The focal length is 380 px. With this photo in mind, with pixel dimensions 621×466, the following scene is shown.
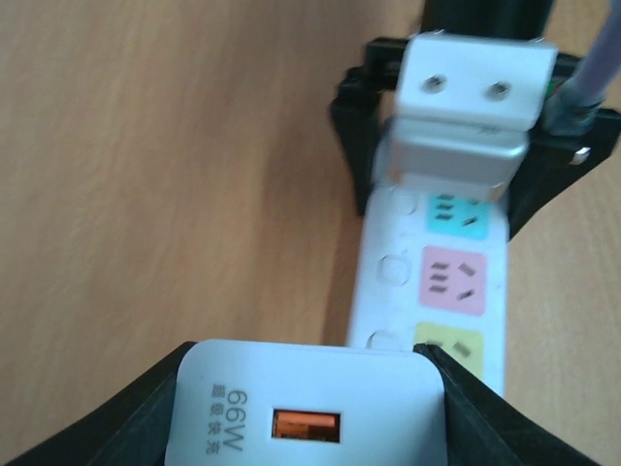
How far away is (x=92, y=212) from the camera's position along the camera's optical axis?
0.264 meters

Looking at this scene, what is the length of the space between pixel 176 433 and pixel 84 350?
7.80 inches

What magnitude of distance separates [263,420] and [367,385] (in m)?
0.021

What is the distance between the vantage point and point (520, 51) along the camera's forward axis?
12.2cm

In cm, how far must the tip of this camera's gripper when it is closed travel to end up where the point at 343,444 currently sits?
2.7

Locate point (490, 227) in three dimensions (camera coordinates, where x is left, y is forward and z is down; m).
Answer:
(-0.101, 0.209, -0.001)

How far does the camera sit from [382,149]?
0.739 feet

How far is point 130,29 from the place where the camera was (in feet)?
1.067

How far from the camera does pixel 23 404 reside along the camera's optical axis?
8.74 inches

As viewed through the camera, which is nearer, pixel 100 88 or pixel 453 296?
pixel 453 296

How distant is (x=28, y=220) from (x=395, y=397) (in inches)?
11.44

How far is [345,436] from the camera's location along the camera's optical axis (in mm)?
70

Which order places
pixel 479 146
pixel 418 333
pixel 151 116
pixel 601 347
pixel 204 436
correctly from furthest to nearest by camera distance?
pixel 151 116
pixel 601 347
pixel 418 333
pixel 479 146
pixel 204 436

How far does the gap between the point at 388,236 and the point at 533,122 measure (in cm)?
10.9

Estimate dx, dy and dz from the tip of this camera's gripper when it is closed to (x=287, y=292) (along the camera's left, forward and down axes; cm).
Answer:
(1.3, 14.0, 0.5)

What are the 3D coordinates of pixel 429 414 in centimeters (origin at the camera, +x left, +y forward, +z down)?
(-2.3, 7.2, 3.5)

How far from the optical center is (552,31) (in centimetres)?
29.4

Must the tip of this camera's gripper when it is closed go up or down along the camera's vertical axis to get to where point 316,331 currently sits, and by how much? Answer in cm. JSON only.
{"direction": "down", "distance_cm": 2.6}

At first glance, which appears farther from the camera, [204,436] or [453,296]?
[453,296]

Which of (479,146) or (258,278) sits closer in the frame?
(479,146)

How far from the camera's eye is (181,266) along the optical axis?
0.246 m

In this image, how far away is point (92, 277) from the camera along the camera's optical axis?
0.811 feet

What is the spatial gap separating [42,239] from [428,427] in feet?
0.920

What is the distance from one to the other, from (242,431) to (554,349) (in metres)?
0.211

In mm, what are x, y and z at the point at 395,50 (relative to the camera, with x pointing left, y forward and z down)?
(-39, 167, -79)

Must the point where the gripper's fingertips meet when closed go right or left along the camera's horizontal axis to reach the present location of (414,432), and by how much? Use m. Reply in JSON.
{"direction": "right", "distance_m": 0.020}

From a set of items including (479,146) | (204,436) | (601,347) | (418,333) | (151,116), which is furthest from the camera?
(151,116)
